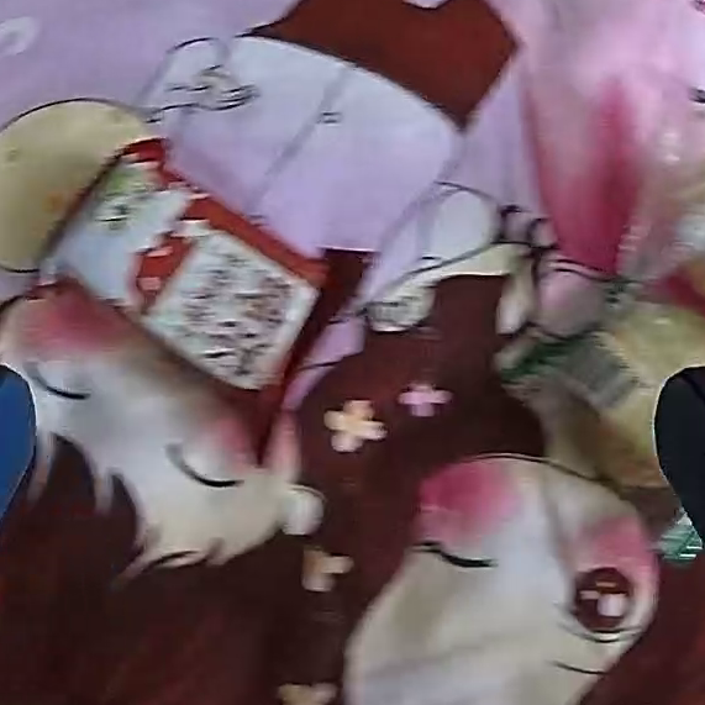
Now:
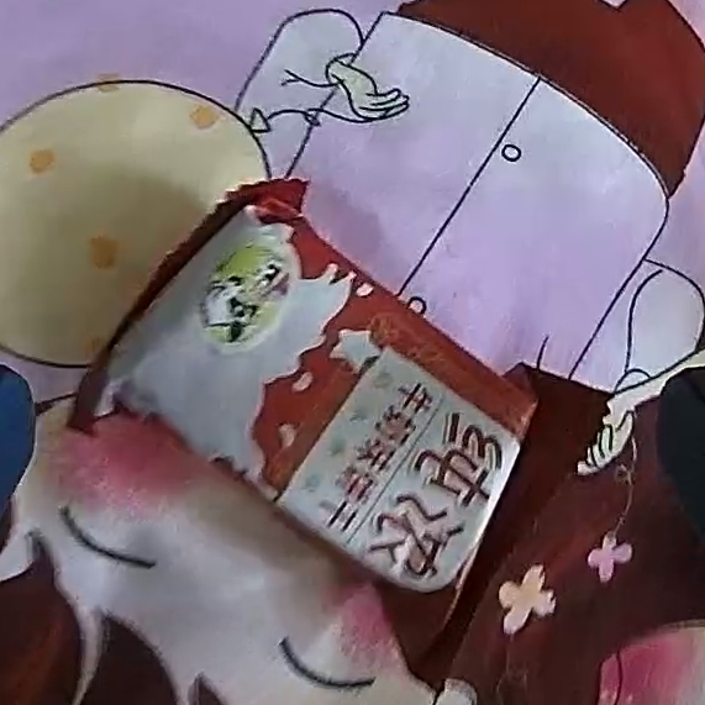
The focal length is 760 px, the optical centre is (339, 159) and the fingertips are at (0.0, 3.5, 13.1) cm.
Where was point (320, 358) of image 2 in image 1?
[171, 236]
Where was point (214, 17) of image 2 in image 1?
[125, 53]
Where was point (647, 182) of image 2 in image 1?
[443, 128]
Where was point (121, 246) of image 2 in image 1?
[63, 197]
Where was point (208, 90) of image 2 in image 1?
[119, 100]
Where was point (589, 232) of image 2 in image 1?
[391, 165]
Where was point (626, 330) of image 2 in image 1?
[422, 229]
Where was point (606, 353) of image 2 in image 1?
[403, 245]
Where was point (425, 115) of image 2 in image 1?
[266, 99]
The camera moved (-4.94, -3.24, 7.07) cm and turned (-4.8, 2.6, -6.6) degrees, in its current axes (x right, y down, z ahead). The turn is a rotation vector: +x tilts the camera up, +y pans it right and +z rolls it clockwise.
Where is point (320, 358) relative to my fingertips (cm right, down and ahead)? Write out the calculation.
Match in image 1: (171, 236)
Lens distortion: small
With the camera's turn undone = (171, 236) rotated by (4.8, -2.6, 6.6) degrees = (131, 151)
Disparity in y = 151 - 358 = -207 px
Pixels from centre = 151 - 159 = -8 px
Depth = (focal length × move down - pixels from centre × move ahead) / disparity = (760 × (-3.24) - (-8) × 7.07) / (-207) = (-2462.4 - (-56.56)) / (-207) = -2405.84 / (-207) = 11.6 cm
Right of the camera = (x - centre x) × depth / focal length = (320 - 339) × 11.6 / 760 = -0.3 cm
Down from the camera = (y - centre y) × depth / focal length = (358 - 159) × 11.6 / 760 = 3.0 cm
Offset = (right, down, depth) - fingertips = (-0.3, 3.0, 11.6) - (0.0, 3.5, 13.1) = (-0.3, -0.5, -1.5) cm
Between the fingers? yes
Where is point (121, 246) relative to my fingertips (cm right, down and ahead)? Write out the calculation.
Match in image 1: (63, 197)
Lens distortion: small
With the camera's turn undone = (63, 197) rotated by (4.8, -2.6, 6.6) degrees = (24, 99)
Disparity in y = 99 - 246 = -147 px
Pixels from centre = 99 - 159 = -60 px
Depth = (focal length × move down - pixels from centre × move ahead) / disparity = (760 × (-3.24) - (-60) × 7.07) / (-147) = (-2462.4 - (-424.2)) / (-147) = -2038.2 / (-147) = 13.9 cm
Right of the camera = (x - centre x) × depth / focal length = (121 - 339) × 13.9 / 760 = -4.0 cm
Down from the camera = (y - centre y) × depth / focal length = (246 - 159) × 13.9 / 760 = 1.6 cm
Offset = (right, down, depth) - fingertips = (-4.0, 1.6, 13.9) - (0.0, 3.5, 13.1) = (-4.0, -1.9, 0.8) cm
Between the fingers? maybe
